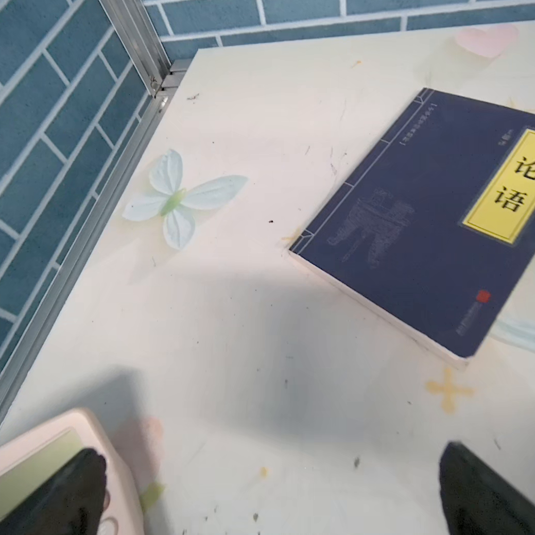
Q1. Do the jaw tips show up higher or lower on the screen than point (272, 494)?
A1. higher

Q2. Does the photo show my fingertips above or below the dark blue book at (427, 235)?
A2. below

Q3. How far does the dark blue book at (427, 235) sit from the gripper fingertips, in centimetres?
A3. 17.7

